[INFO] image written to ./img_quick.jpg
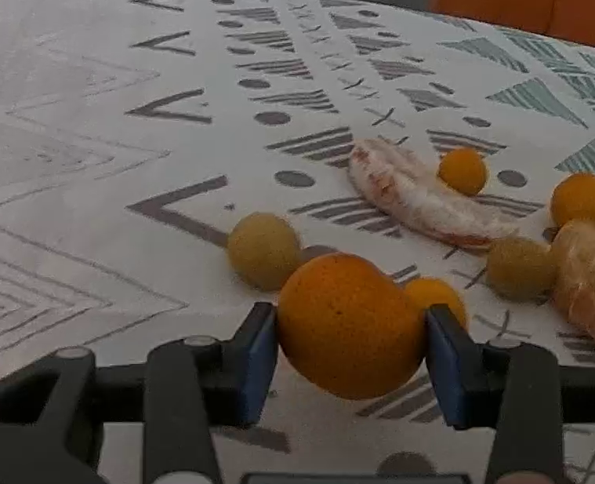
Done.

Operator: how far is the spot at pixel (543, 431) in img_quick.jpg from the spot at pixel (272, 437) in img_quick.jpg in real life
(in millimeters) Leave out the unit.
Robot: 107
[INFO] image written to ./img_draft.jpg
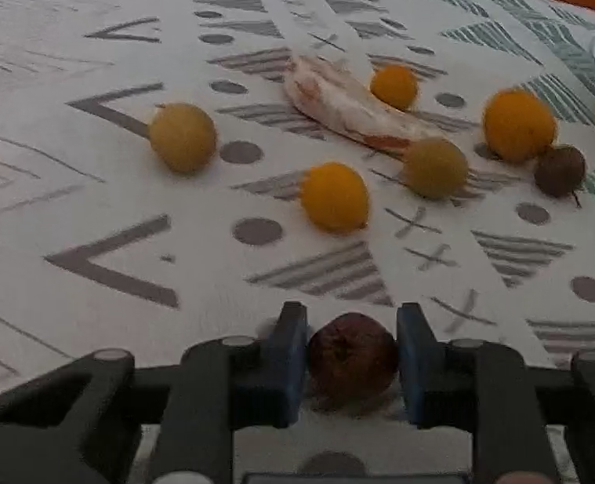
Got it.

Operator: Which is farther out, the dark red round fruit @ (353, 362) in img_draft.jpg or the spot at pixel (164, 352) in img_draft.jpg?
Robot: spot at pixel (164, 352) in img_draft.jpg
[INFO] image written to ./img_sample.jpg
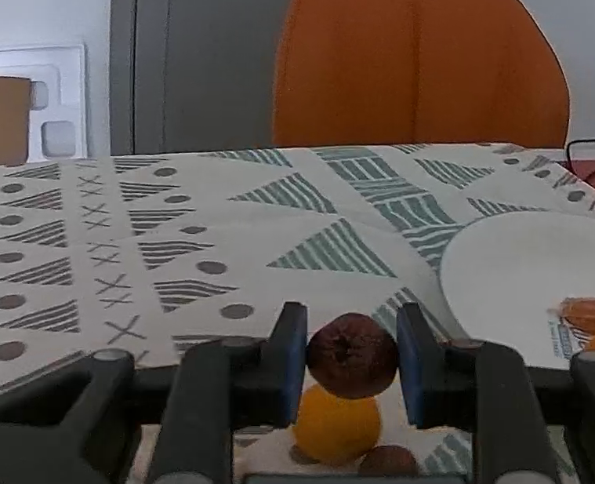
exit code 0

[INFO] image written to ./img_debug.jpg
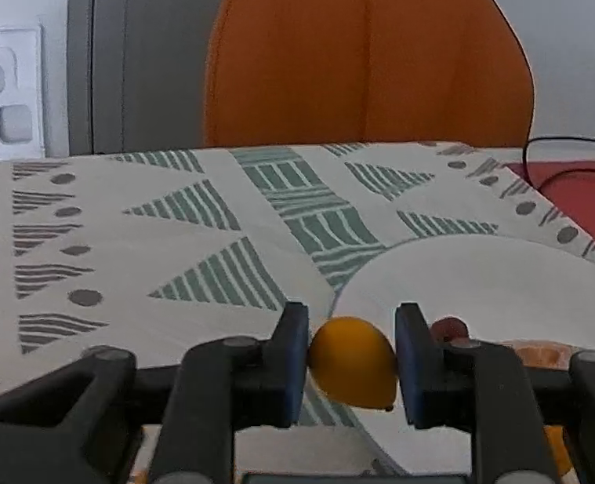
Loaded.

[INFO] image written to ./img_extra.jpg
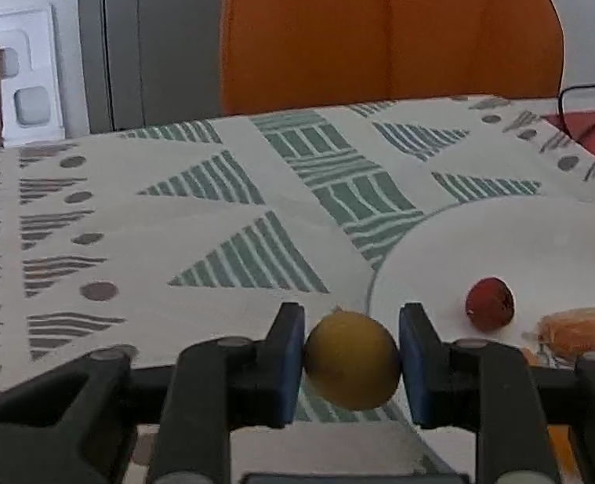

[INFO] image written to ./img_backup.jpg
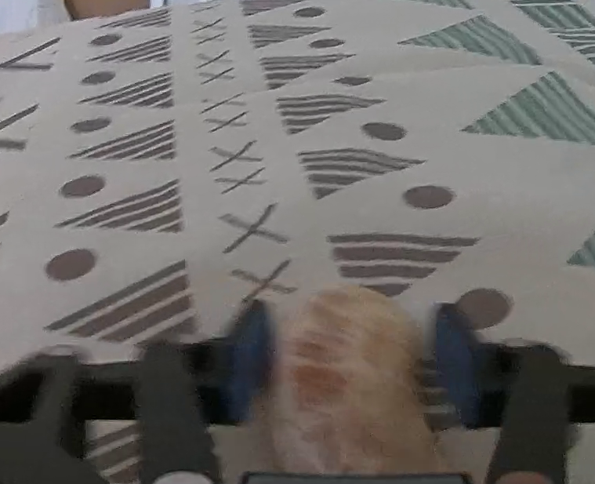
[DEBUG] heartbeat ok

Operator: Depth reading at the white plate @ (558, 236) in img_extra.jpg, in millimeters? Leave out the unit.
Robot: 291
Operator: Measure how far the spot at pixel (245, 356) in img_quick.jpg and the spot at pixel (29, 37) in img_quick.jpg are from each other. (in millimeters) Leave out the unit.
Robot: 308
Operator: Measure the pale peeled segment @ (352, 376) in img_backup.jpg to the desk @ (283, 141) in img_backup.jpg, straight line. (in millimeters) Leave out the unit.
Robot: 129
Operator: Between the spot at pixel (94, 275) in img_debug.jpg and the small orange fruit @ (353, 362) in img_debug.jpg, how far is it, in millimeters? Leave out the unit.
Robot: 228
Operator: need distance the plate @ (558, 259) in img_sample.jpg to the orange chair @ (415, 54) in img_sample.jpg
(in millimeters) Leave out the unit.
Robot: 514
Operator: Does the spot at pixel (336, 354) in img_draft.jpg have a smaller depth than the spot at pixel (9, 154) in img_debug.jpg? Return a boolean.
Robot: True
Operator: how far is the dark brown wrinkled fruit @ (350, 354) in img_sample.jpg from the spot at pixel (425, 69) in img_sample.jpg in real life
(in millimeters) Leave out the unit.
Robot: 744
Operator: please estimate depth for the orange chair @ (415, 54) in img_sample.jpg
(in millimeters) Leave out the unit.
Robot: 792
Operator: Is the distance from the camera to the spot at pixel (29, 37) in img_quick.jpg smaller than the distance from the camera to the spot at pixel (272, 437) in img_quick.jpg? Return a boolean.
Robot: False
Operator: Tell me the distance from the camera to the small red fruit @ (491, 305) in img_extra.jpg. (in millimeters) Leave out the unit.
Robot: 255
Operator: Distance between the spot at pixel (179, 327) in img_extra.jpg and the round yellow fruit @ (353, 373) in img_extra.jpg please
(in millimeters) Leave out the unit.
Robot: 152
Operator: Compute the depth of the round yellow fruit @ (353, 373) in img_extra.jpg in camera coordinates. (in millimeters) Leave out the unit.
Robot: 129
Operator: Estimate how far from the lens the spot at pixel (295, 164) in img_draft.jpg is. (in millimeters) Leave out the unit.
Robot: 238
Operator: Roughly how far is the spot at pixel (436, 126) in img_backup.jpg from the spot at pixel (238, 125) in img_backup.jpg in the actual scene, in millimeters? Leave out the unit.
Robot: 85
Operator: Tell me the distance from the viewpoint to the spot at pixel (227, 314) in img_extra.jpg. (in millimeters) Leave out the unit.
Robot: 272
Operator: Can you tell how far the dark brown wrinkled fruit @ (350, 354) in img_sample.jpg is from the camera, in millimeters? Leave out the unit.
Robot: 130
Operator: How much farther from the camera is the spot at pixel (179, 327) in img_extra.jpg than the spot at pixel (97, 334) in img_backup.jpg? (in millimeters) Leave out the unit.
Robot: 98
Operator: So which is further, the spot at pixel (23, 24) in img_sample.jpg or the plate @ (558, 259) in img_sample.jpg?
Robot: spot at pixel (23, 24) in img_sample.jpg
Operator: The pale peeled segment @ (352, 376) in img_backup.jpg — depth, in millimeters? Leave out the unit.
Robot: 125
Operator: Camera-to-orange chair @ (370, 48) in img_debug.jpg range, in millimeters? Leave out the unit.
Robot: 745
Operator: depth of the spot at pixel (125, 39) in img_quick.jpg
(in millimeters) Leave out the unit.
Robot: 343
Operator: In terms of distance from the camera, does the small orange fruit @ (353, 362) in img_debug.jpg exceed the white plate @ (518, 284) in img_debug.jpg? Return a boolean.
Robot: False
